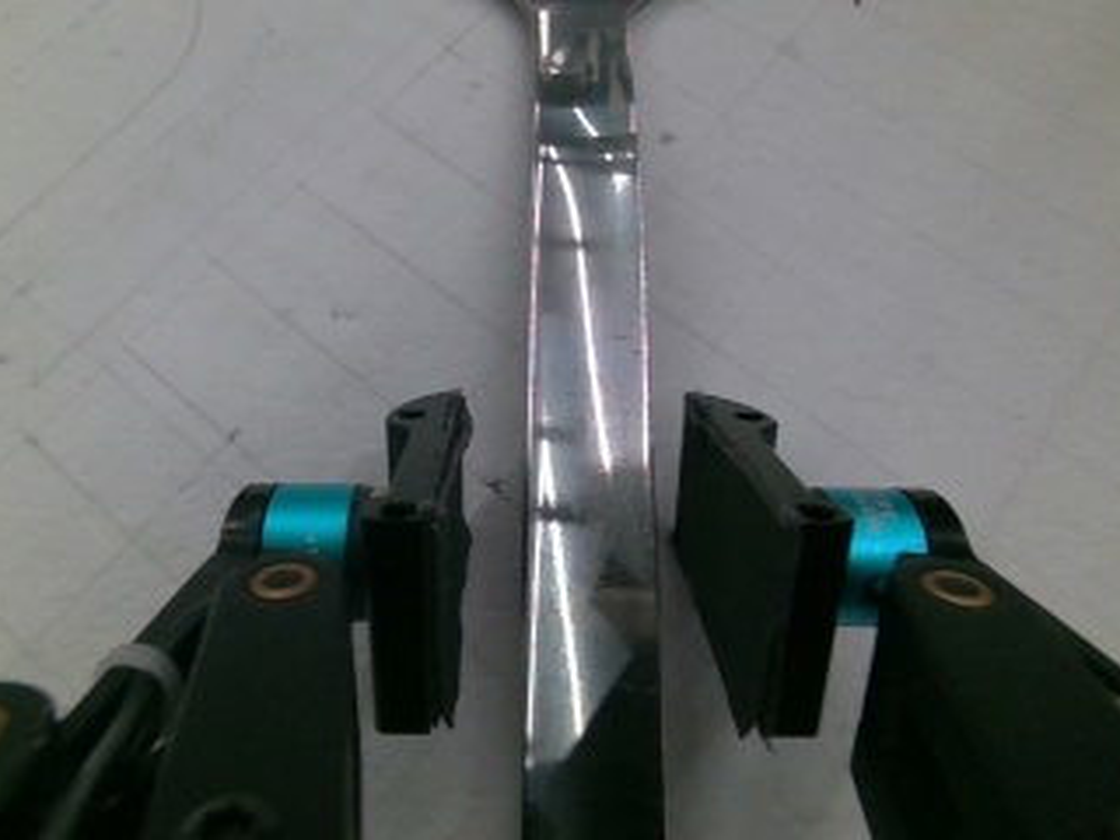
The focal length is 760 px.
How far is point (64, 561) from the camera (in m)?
0.107
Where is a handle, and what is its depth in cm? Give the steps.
Pixel: (593, 435)
Opposite edges: (530, 419), (645, 419)
Span in pixels = 645 - 530 = 115 px
Physical span ≈ 1.4 cm
Depth = focal length × physical span / span in pixels = 760 × 1.4 / 115 = 9.3 cm
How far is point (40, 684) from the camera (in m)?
0.102
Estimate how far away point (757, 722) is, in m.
0.074
